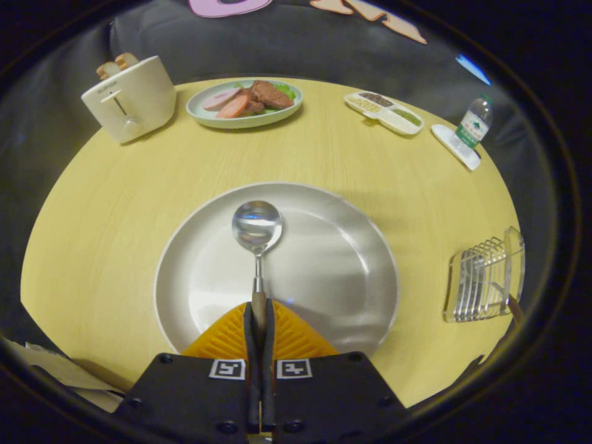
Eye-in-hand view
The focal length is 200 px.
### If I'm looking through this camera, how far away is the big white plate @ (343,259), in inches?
It's roughly 8 in from the lens.

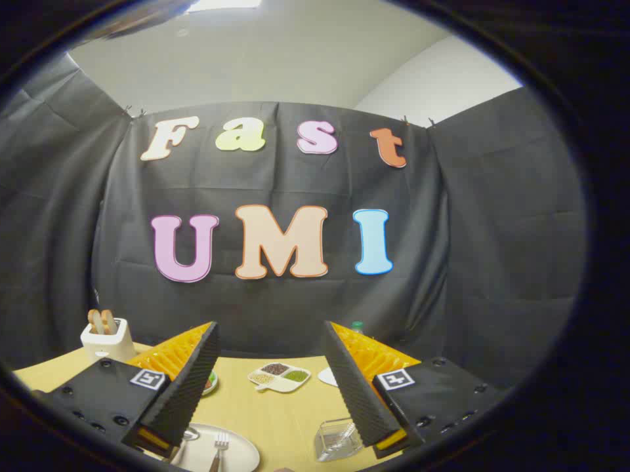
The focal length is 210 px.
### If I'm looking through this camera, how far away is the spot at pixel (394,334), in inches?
It's roughly 31 in from the lens.

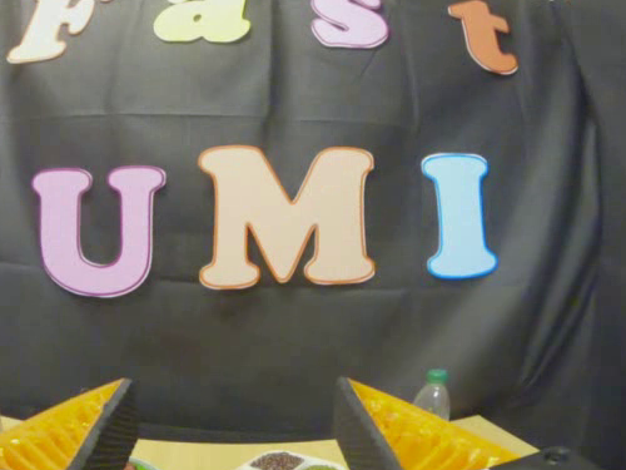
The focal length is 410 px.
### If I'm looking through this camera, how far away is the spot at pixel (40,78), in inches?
It's roughly 29 in from the lens.

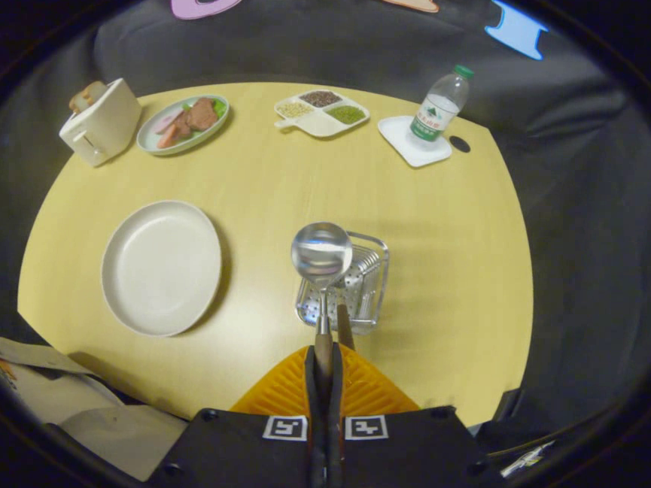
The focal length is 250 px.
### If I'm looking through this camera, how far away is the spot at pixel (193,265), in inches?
It's roughly 12 in from the lens.

